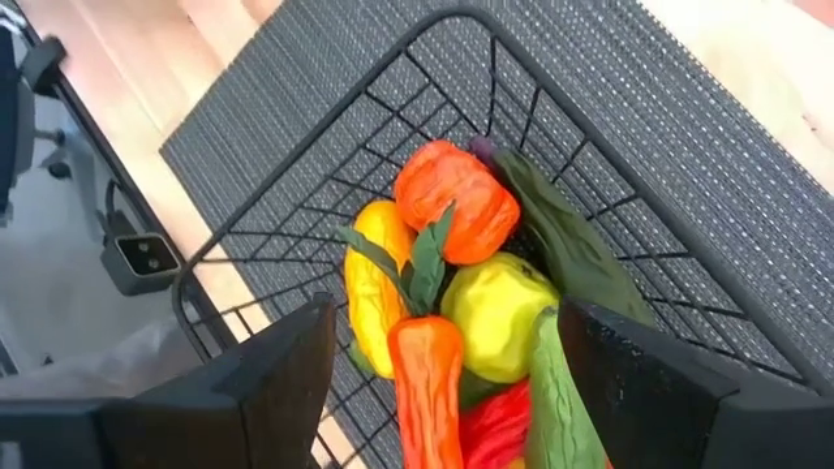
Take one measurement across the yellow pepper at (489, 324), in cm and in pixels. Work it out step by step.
Physical size ~ 7.0 cm
Edge pixels: (470, 369), (518, 258)
Size in pixels = sqrt((518 - 470)**2 + (369 - 258)**2) = 121 px
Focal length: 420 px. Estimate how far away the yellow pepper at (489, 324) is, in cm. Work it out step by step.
Distance from the camera = focal length * physical size / size in pixels = 420 * 7.0 / 121 = 24.3 cm
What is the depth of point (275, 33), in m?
0.348
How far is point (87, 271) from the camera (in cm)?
157.7
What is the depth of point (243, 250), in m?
0.368
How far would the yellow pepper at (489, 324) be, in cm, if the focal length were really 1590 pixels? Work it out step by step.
Distance from the camera = focal length * physical size / size in pixels = 1590 * 7.0 / 121 = 92.0 cm
